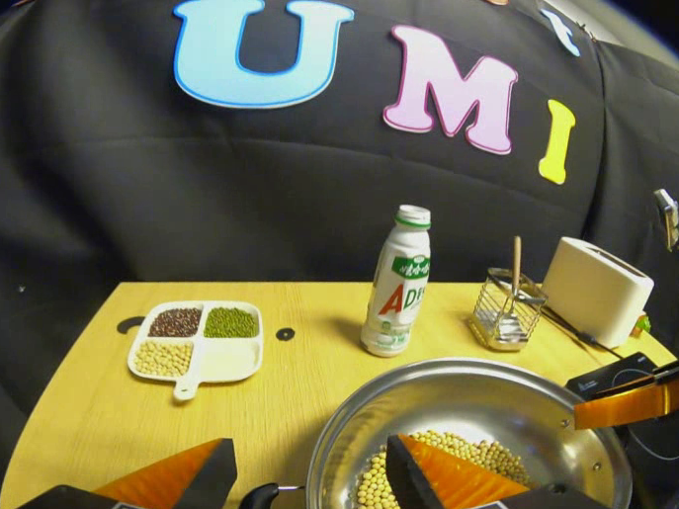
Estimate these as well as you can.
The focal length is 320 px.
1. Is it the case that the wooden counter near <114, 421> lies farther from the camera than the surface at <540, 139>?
no
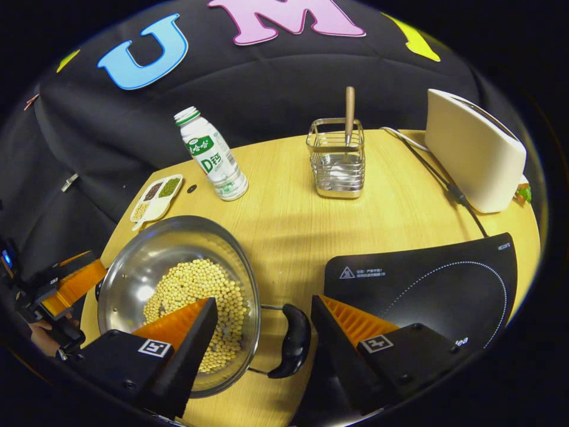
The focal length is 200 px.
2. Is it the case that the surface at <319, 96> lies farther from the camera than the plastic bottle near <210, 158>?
yes
